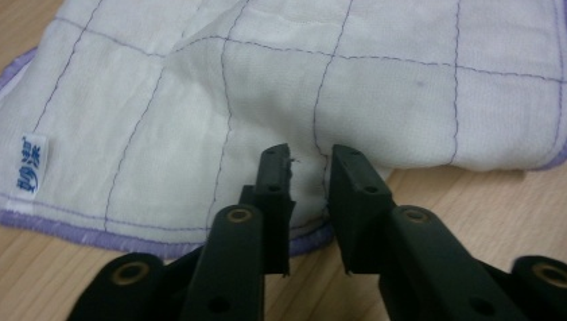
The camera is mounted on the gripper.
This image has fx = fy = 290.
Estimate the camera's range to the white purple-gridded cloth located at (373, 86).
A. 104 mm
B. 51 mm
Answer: A
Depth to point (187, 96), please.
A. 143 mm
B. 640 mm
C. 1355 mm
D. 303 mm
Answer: A
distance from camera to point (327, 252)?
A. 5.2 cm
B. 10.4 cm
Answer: B
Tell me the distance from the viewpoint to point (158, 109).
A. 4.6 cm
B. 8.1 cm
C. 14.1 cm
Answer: C
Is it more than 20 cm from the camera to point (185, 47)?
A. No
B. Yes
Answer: A
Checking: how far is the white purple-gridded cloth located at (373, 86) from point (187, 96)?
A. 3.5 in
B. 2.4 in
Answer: A
